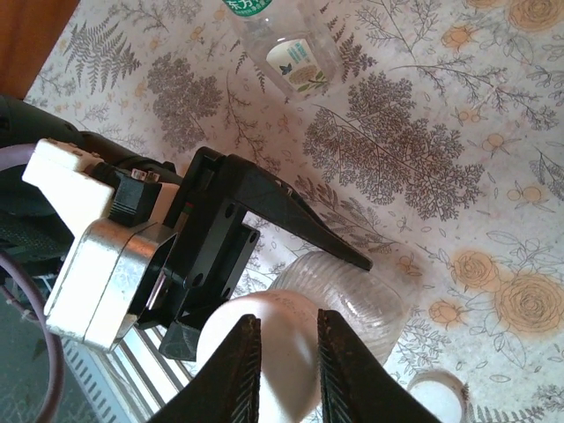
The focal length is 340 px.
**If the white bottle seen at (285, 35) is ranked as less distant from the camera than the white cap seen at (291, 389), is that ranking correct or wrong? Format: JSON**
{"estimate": "wrong"}

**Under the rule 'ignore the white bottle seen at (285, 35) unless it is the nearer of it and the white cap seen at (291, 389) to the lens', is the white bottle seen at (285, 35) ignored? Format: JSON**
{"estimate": "yes"}

